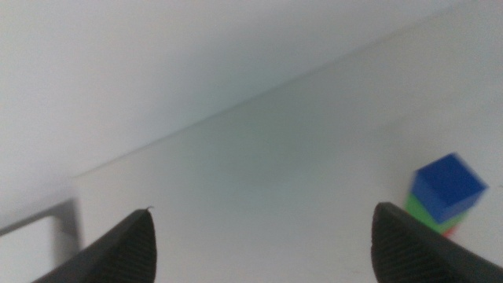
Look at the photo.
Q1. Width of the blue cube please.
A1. 6.0 cm

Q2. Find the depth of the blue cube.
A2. 36.4 cm

